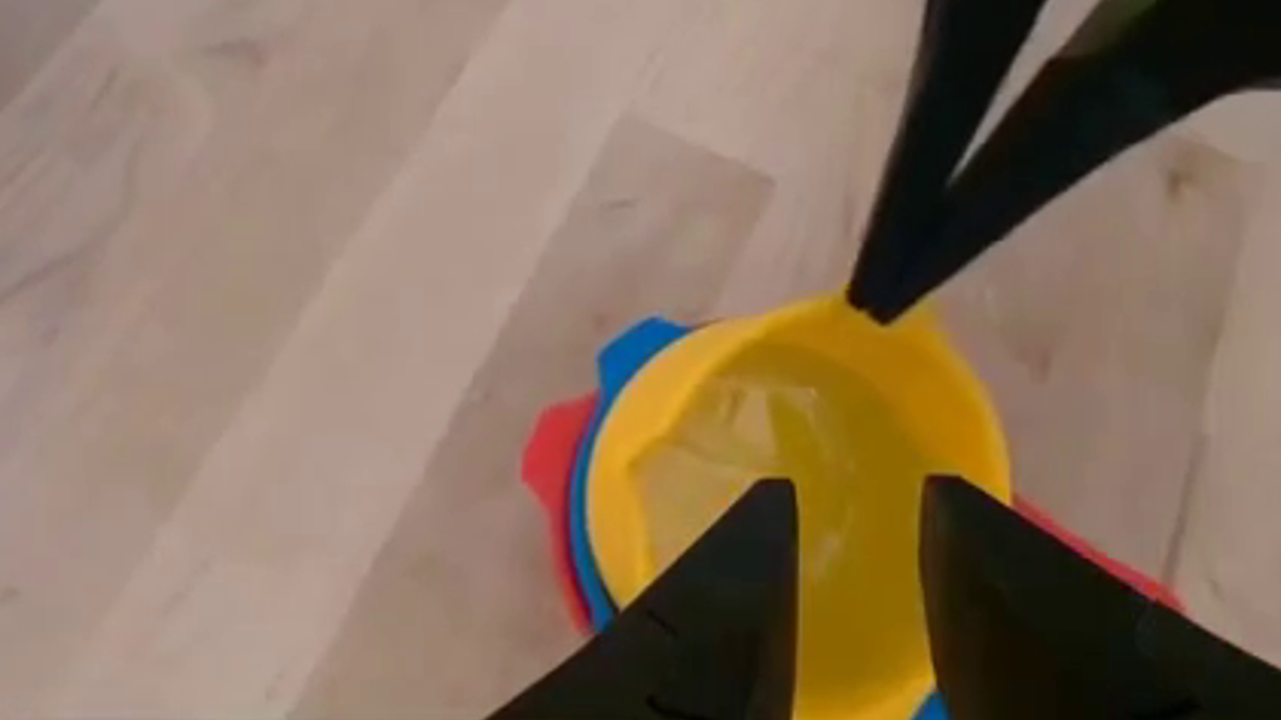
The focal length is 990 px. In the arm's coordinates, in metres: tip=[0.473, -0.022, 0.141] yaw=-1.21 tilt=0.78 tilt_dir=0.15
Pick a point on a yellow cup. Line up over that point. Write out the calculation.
Yellow cup: at (837, 401)
Where the gripper would land: (697, 668)
Gap right in the picture ≈ 0.018 m
Gap up in the picture ≈ 0.045 m
Picture right, in the arm's axes = (cos(yaw), sin(yaw)) = (cos(-1.21), sin(-1.21)) = (0.353, -0.936)
Picture up, in the arm's axes = (-sin(yaw), cos(yaw)) = (0.936, 0.353)
Move = gap right · picture right + gap up · picture up = 0.018 · (0.353, -0.936) + 0.045 · (0.936, 0.353) = (0.048, -0.001) m
New position = tip + move = (0.473, -0.022) + (0.048, -0.001) = (0.521, -0.023) m
Length of the move = √(0.048² + (-0.001)²) = 0.048 m
Lined up to begin with (within 0.02 m)? 0.048 ≥ 0.02, so no
